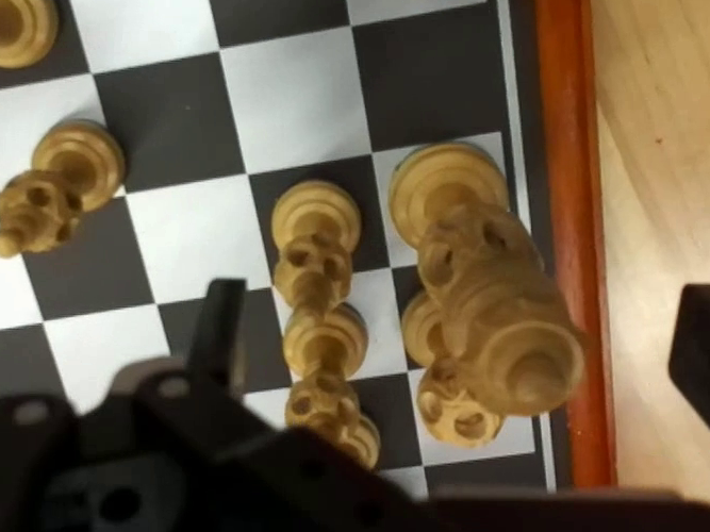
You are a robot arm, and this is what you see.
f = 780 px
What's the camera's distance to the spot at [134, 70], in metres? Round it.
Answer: About 0.23 metres.
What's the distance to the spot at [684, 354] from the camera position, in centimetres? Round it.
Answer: It's about 16 centimetres away.
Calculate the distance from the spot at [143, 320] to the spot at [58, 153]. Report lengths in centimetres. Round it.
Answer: The distance is about 7 centimetres.
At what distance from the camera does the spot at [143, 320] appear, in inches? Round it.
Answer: 10 inches.
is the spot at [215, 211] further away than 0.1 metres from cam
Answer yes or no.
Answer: Yes.
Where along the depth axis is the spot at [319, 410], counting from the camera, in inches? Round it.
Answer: Maybe 8 inches.
